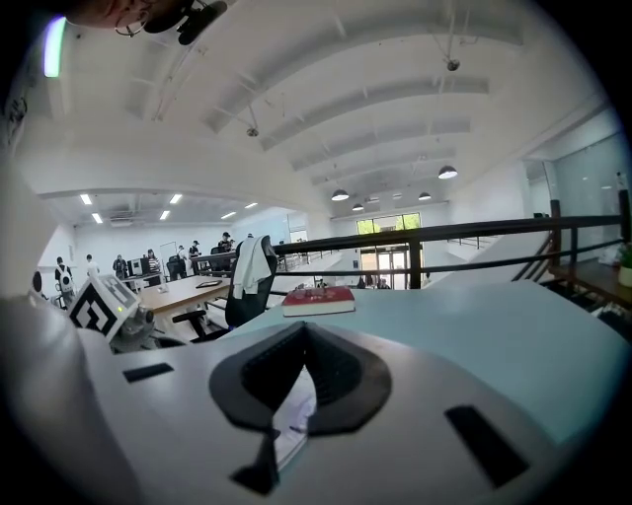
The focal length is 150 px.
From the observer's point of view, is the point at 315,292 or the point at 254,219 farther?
the point at 254,219

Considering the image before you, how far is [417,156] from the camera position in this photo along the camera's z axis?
144.94 inches

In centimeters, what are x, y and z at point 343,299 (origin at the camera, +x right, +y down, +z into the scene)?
(11.8, 17.6, 52.3)

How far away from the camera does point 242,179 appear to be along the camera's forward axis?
3.089 metres

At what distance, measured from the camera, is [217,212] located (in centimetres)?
531.2

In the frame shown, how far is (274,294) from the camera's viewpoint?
1228 mm

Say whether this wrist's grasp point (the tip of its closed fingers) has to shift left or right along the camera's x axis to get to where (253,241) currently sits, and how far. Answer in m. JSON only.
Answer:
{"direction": "left", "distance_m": 0.396}

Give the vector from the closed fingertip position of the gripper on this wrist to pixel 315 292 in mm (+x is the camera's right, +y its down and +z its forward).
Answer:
(26, 120, 504)

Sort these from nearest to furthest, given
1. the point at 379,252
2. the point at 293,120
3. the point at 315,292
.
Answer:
the point at 315,292, the point at 293,120, the point at 379,252

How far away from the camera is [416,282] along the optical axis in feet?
2.410

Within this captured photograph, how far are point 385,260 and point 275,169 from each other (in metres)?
5.711

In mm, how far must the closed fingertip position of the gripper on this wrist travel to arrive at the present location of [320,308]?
445

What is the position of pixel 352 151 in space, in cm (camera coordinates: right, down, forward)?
(114.7, -278.1, 363.1)

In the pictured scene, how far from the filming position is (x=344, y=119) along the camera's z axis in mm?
2714

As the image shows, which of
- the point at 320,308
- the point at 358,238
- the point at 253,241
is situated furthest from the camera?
the point at 253,241

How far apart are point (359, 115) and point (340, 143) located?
1.021 meters

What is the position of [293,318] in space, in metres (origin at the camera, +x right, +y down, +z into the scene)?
(-0.063, 0.248, 0.522)

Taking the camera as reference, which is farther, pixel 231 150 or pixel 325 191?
pixel 325 191

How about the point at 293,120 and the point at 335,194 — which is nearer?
the point at 293,120

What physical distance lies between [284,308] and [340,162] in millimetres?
5008

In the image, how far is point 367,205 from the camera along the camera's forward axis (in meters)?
5.845

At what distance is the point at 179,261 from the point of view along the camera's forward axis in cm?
310.0

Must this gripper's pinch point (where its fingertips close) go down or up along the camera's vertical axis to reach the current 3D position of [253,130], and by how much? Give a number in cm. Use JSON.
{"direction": "up", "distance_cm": 192.7}

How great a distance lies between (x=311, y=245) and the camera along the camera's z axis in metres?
0.995

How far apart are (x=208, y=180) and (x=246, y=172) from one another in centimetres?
102.0

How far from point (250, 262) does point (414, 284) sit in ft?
3.283

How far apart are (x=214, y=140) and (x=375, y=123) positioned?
3.654 metres
